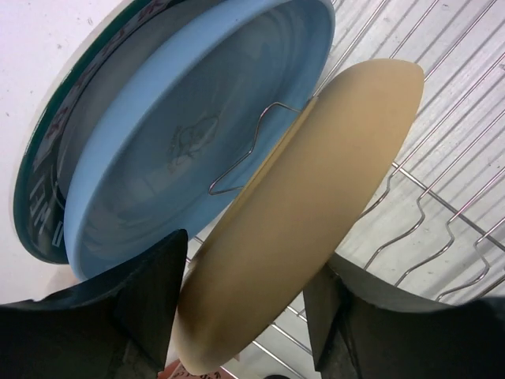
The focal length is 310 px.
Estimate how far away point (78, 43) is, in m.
0.30
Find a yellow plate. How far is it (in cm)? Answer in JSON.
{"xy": [285, 225], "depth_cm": 9.6}
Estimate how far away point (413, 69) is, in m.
0.10
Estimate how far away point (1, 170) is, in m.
0.37
